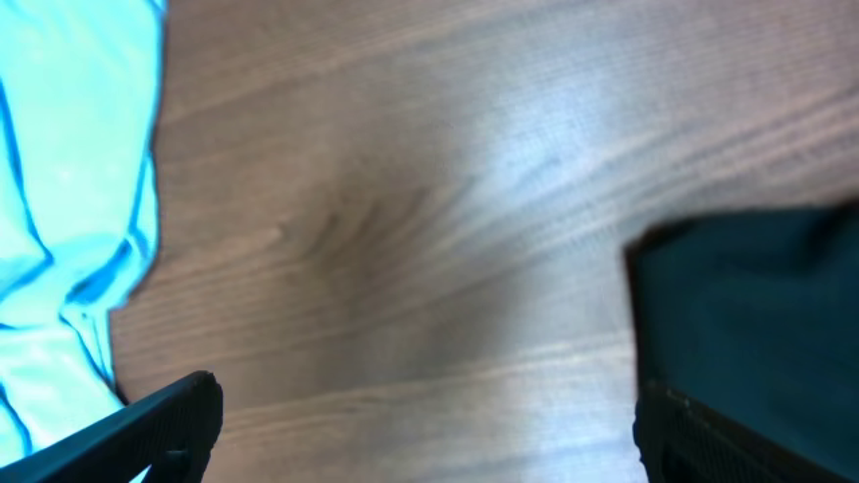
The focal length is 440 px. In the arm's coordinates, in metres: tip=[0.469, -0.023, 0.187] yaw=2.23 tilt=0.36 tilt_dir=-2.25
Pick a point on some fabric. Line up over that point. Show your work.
Fabric: pixel (78, 44)
Going straight down, the gripper lands at: (455, 263)
Gap right in the image ≈ -0.243 m
Gap up in the image ≈ 0.138 m
Image right, in the arm's axes = (cos(yaw), sin(yaw)) = (cos(2.23), sin(2.23)) = (-0.612, 0.790)
Image up, in the arm's axes = (-sin(yaw), cos(yaw)) = (-0.790, -0.612)
Move = gap right × image right + gap up × image up = -0.243 × (-0.612, 0.790) + 0.138 × (-0.790, -0.612) = (0.040, -0.276) m
Goal = tip + move = (0.469, -0.023) + (0.040, -0.276) = (0.509, -0.299) m
Distance to move = √(0.040² + (-0.276)²) = 0.279 m
Already lined up (within 0.02 m)? 0.279 ≥ 0.02, so no
